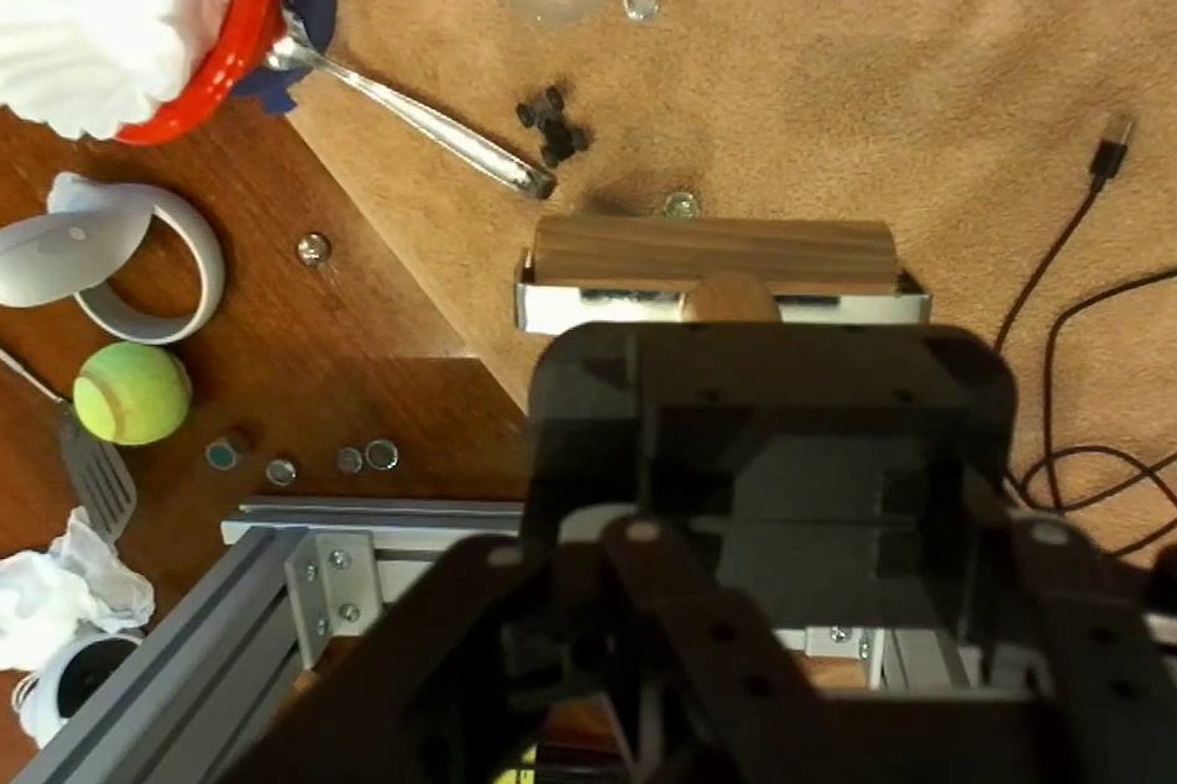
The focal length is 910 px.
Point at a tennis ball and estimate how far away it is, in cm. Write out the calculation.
Position in the image: (132, 391)
Opposite edges: (121, 445), (141, 345)
Apparent size = sqrt((141 - 121)^2 + (445 - 345)^2) = 102 px
Real size: about 6.0 cm
Distance = focal length * real size / apparent size = 910 * 6.0 / 102 = 53.5 cm
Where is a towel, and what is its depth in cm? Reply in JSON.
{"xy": [1010, 144], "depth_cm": 48.2}
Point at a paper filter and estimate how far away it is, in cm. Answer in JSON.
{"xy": [72, 37], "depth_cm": 43.9}
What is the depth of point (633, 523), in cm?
12.6
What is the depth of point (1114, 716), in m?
0.08
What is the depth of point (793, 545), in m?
0.16
